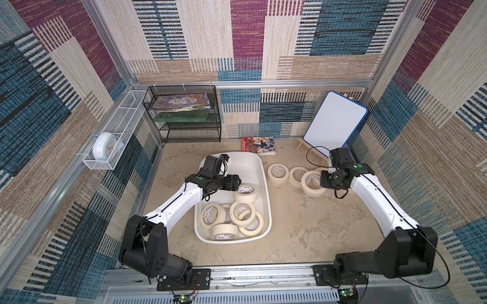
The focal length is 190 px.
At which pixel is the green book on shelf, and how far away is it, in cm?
(190, 115), 101.7 cm
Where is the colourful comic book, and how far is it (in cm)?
(266, 145), 118.3 cm
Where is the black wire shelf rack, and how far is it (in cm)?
(188, 114), 101.8 cm
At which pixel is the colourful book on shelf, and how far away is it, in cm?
(195, 101), 87.7 cm
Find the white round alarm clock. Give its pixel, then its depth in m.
(106, 145), 0.634 m
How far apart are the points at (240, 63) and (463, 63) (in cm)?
77.0
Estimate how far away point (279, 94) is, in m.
1.044
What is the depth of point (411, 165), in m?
0.776
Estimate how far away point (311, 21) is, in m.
0.771
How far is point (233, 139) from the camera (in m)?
1.271
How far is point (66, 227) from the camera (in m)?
0.606
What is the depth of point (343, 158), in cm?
65.7
